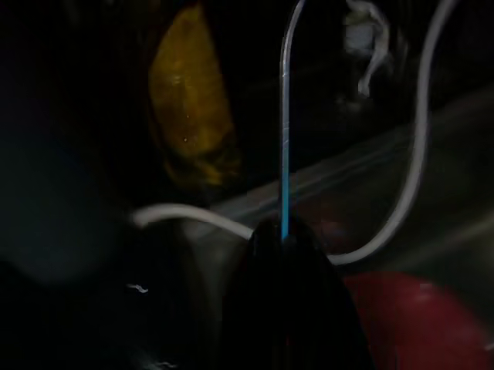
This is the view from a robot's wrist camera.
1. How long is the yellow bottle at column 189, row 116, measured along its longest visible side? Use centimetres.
About 15.6 centimetres
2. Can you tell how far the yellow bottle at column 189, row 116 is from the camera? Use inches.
About 11.9 inches
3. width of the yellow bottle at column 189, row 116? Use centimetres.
About 7.1 centimetres
